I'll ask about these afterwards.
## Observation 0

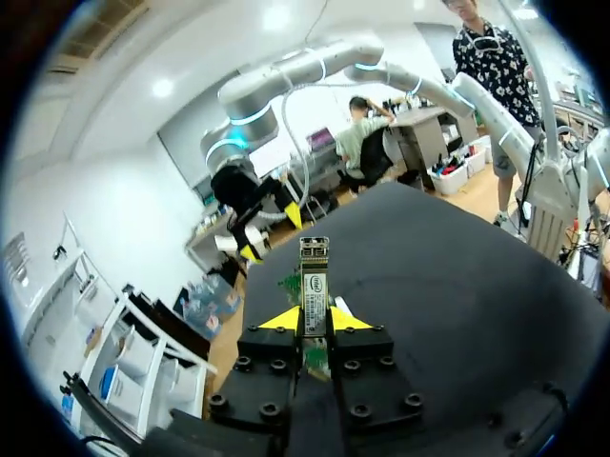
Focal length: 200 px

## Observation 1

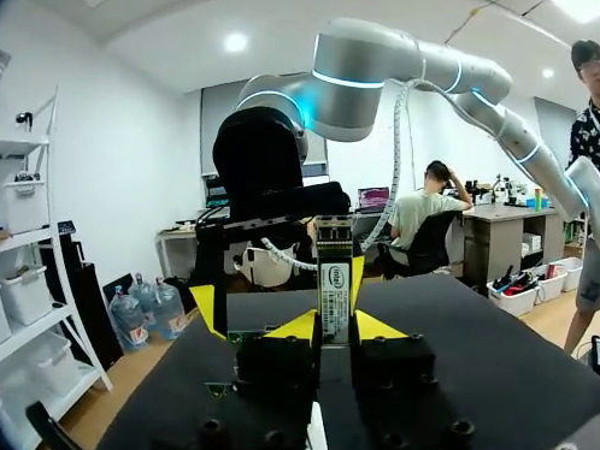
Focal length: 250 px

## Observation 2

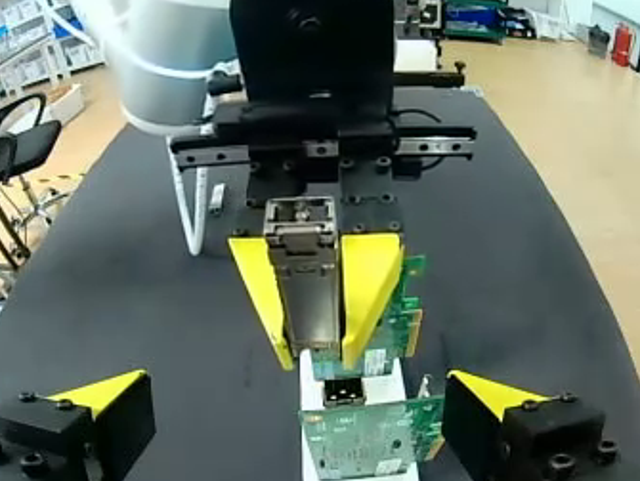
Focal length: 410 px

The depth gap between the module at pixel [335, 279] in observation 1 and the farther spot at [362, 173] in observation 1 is 2.85m.
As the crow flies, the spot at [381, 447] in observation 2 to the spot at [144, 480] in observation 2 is 0.19m.
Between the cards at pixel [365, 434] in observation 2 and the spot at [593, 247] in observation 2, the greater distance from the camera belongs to the spot at [593, 247] in observation 2.
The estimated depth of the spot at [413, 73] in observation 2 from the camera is 2.09m.
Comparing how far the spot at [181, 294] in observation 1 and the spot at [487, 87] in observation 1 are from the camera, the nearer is the spot at [487, 87] in observation 1.
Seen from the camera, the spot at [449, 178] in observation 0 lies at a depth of 1.52m.
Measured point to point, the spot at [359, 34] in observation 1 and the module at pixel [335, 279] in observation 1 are 0.28m apart.
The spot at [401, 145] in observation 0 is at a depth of 1.89m.
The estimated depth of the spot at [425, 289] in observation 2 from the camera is 0.37m.
